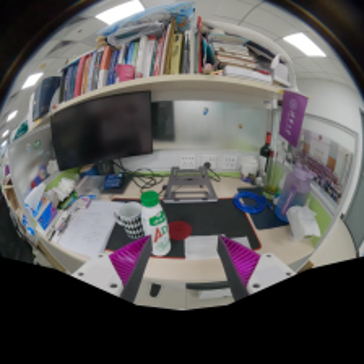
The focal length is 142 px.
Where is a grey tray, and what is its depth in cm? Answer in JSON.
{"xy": [184, 184], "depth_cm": 61.7}
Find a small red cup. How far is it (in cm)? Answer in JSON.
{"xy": [179, 235], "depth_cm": 38.3}
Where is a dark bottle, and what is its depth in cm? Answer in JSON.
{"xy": [267, 154], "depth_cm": 59.2}
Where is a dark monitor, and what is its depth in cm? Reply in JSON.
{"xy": [111, 127], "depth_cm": 54.6}
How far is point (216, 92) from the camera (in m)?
0.566
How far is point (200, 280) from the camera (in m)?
0.262
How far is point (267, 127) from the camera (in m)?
0.635
